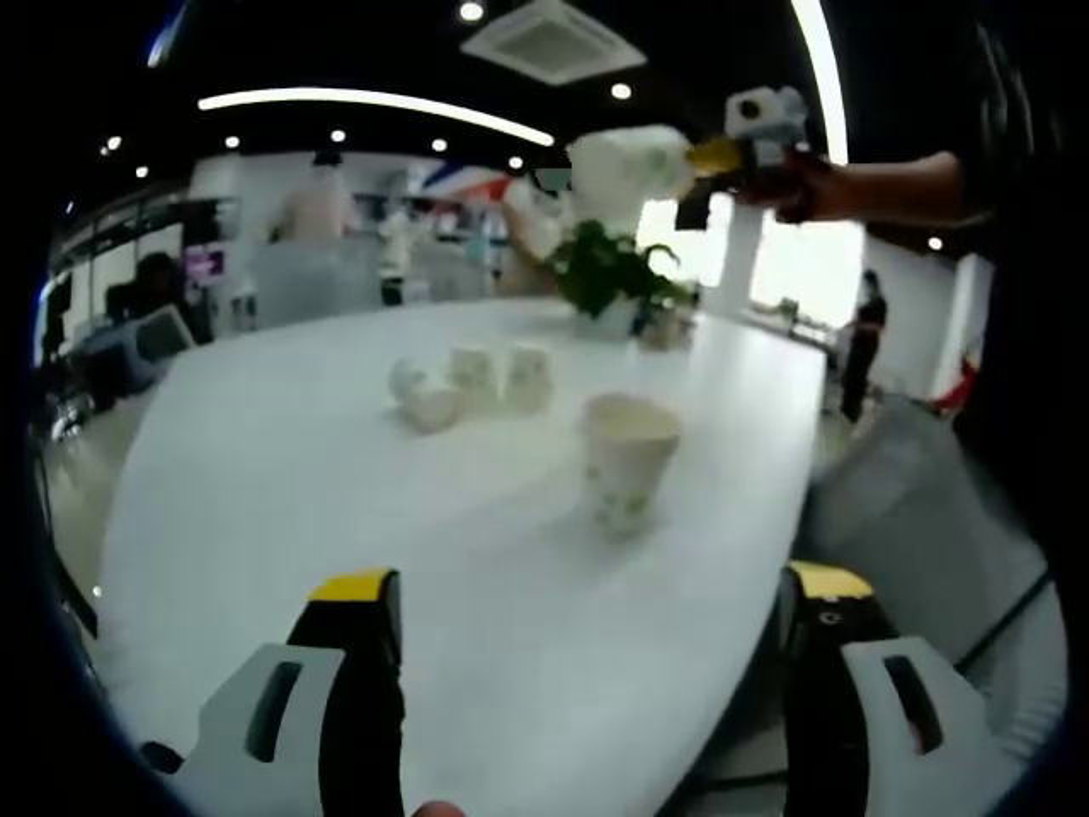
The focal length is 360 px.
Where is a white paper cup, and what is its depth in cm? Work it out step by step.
Position in the image: (633, 434)
Opposite edges: (587, 464), (667, 464)
Apparent size = 667 - 587 = 80 px
Physical size ≈ 5.5 cm
Depth = focal length × physical size / apparent size = 360 × 5.5 / 80 = 24.8 cm
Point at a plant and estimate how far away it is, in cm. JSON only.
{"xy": [596, 264], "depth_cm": 80.0}
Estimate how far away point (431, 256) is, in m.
2.37
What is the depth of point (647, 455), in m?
0.23
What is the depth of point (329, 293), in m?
0.87
